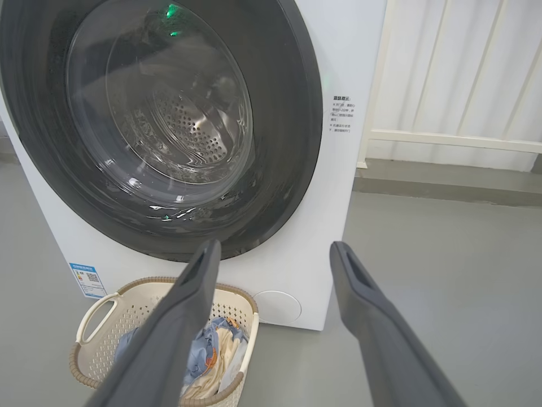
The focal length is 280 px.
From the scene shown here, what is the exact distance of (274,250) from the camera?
0.489 metres

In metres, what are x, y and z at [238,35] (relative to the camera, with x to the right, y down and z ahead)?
(-0.037, -0.188, 0.310)

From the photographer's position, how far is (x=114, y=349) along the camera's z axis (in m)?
0.503

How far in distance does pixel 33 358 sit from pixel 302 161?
0.649m

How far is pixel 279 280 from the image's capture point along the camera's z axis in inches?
20.58

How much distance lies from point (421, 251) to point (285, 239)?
57.9 centimetres

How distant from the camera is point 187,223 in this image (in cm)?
46.0

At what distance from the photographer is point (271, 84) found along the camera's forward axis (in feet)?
1.061

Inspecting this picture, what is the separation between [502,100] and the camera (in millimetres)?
1051

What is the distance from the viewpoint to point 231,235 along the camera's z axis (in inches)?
17.25

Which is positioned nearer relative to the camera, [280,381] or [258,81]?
[258,81]

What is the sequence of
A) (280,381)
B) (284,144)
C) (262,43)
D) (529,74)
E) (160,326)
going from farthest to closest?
(529,74) > (280,381) > (284,144) > (262,43) > (160,326)

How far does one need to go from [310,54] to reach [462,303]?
69.6cm

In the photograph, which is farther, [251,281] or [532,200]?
[532,200]

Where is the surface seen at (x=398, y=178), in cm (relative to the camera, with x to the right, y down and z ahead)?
(51.9, -10.3, 115.2)

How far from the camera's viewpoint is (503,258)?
827 millimetres

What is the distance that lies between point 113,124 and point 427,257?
86.2cm
